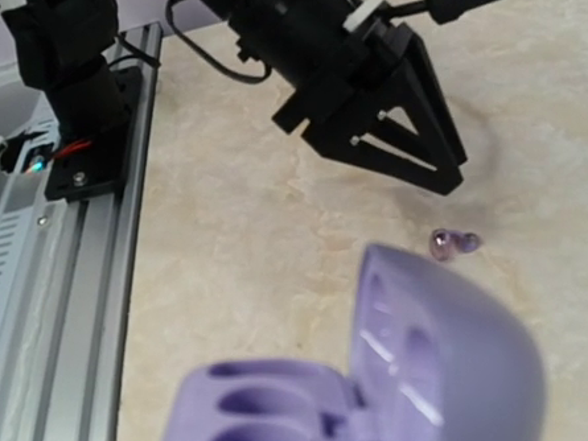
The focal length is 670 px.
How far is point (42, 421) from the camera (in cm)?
37.6
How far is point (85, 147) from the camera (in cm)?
58.5
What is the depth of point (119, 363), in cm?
39.8
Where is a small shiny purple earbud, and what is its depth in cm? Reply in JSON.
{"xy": [448, 243], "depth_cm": 40.5}
